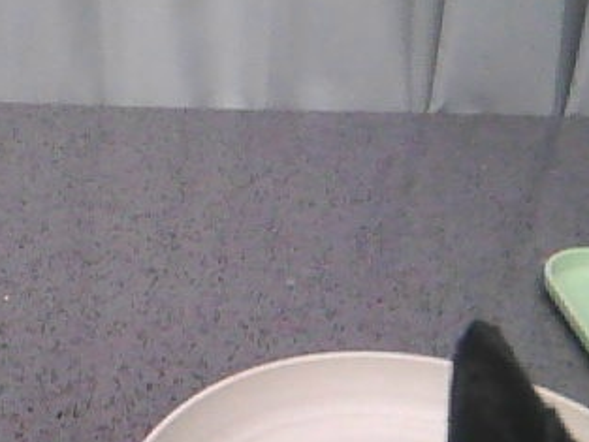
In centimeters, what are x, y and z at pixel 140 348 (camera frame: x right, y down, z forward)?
(-7.5, 6.3, 44.6)

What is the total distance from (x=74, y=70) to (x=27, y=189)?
0.522 feet

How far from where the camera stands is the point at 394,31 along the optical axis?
729 mm

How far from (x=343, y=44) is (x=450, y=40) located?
81mm

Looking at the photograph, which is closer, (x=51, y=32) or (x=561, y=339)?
(x=561, y=339)

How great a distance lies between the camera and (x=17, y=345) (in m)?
0.437

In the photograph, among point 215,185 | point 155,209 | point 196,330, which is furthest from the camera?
point 215,185

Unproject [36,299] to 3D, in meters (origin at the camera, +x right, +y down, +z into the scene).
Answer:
(-0.135, 0.042, 0.472)

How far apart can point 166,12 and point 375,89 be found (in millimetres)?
178

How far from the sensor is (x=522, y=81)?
0.761m

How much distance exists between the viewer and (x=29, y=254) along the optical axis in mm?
510

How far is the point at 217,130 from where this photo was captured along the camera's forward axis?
2.270 ft

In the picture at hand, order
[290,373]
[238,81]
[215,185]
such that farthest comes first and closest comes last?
[238,81]
[215,185]
[290,373]

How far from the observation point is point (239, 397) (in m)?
0.385

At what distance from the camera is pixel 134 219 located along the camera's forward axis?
559mm

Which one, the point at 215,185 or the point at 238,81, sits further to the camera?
the point at 238,81

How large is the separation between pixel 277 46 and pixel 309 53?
0.026m

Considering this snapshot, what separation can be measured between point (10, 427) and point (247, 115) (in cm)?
38.8

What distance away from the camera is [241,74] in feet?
2.393

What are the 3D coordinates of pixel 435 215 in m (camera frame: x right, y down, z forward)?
(0.088, -0.003, 0.600)

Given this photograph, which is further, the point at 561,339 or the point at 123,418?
the point at 561,339

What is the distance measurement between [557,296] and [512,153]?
0.705 ft

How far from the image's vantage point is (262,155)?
0.661 meters
